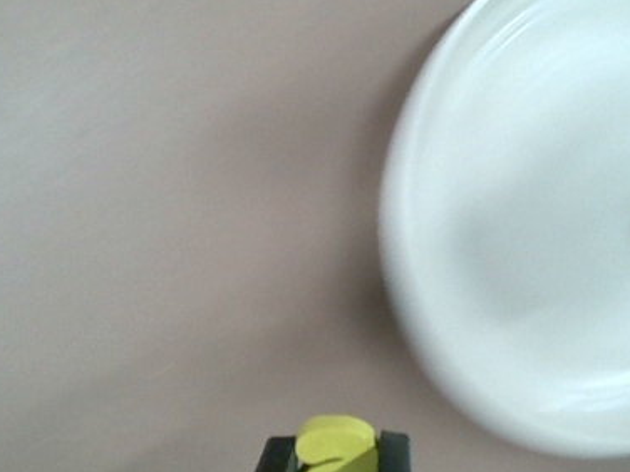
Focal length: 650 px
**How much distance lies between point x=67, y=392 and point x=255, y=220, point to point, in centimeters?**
About 9.4 cm.

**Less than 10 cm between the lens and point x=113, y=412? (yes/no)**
No.

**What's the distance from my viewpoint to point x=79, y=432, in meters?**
About 0.251 m.

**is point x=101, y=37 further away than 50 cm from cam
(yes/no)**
No.

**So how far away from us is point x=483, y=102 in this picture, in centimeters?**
About 23.3 cm.

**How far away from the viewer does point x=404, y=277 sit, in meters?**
About 0.225 m.

